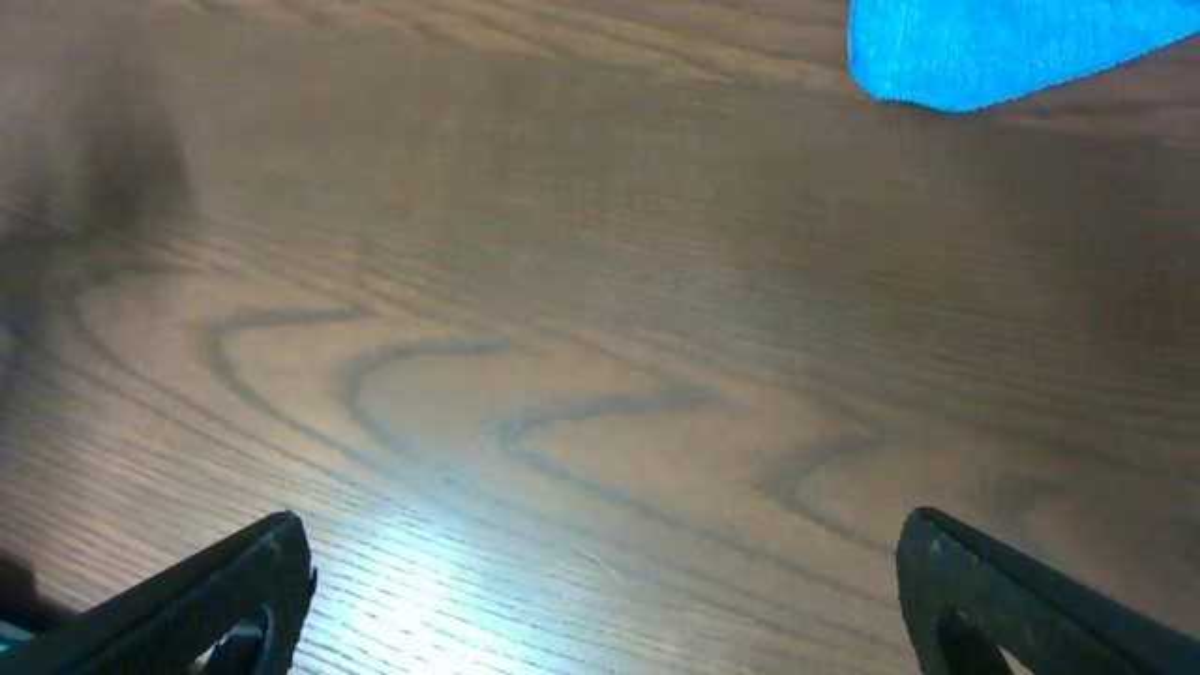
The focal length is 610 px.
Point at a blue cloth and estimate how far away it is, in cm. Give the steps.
Pixel: (947, 55)
Edge pixels: (850, 56), (1135, 56)
Size in the image = 1135 - 850 = 285 px
Actual size ≈ 14.0 cm
Depth = focal length * actual size / size in the image = 610 * 14.0 / 285 = 30.0 cm
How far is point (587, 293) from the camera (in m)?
0.330
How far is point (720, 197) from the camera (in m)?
0.331
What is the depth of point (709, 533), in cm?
29.1
